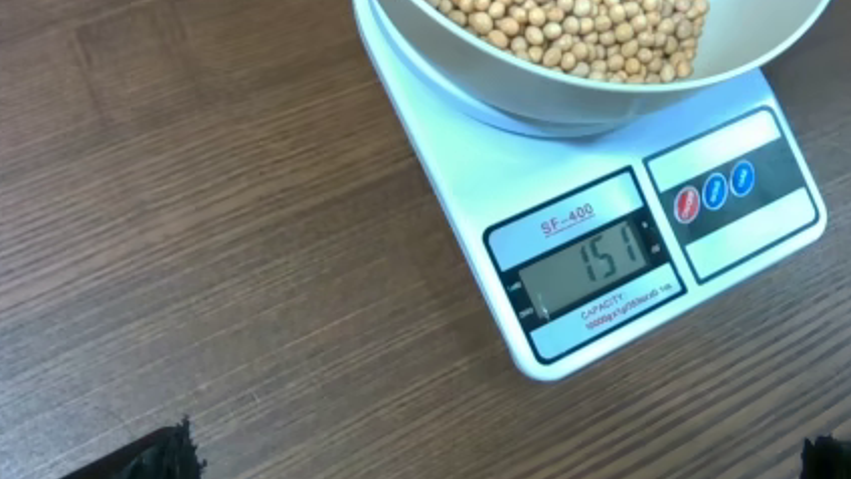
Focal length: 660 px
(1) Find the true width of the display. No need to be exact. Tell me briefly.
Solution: Close to 2 cm.
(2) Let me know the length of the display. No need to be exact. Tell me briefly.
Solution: around 5 cm
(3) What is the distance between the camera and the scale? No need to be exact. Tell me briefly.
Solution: About 25 cm from the camera.
